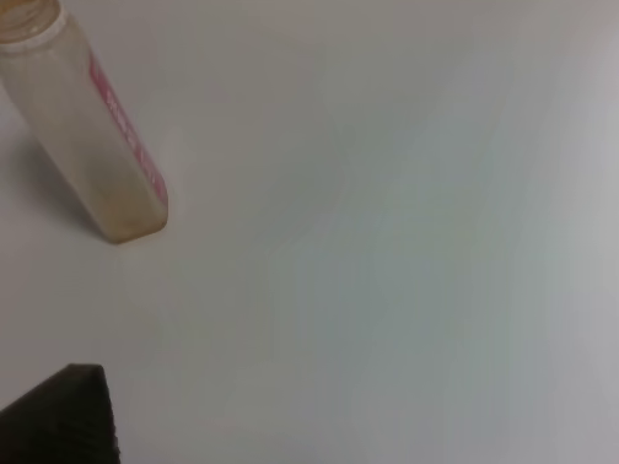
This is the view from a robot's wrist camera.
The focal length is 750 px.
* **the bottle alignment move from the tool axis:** Left 5.8 inches; up 0.3 inches.
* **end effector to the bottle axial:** 9.7 inches.
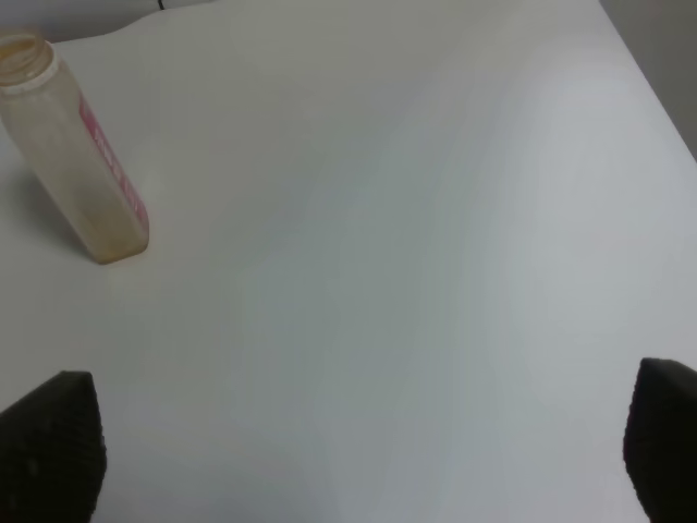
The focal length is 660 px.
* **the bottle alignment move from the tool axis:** Left 5.8 inches; up 0.5 inches.
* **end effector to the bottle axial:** 9.7 inches.
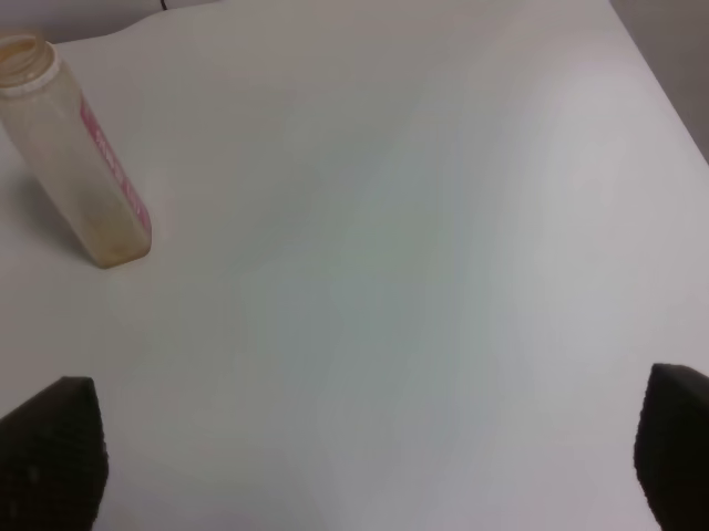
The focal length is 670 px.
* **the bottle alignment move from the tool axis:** Left 5.8 inches; up 0.4 inches.
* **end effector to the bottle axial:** 9.7 inches.
